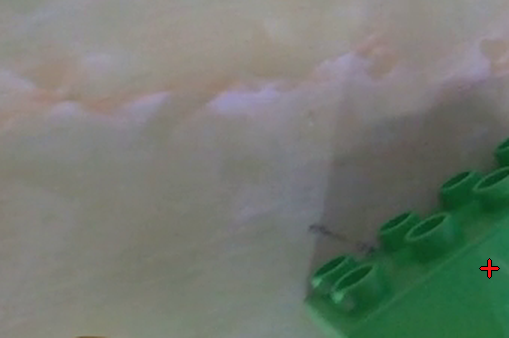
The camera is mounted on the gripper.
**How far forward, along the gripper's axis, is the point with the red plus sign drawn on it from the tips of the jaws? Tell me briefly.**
Close to 0.008 metres.

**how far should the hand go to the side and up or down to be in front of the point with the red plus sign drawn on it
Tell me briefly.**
The move is 0.027 metres to the right and 0.007 metres up.

